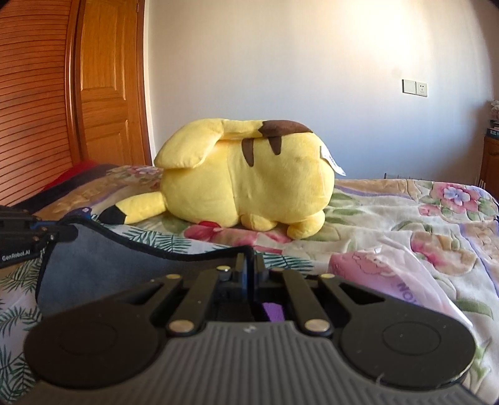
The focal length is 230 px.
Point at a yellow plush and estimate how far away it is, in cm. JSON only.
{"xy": [260, 174], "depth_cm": 43.3}
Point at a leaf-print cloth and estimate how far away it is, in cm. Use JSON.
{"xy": [446, 224], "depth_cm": 40.4}
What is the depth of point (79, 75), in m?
0.608
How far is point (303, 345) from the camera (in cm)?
4.8
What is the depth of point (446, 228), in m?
0.387
